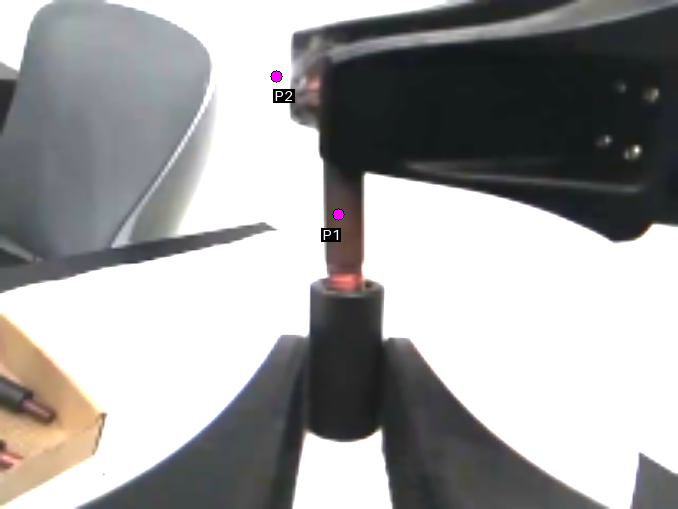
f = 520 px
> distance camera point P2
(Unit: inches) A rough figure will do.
34 inches.
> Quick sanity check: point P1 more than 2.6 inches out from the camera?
Yes.
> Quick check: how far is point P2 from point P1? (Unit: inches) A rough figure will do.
31 inches.
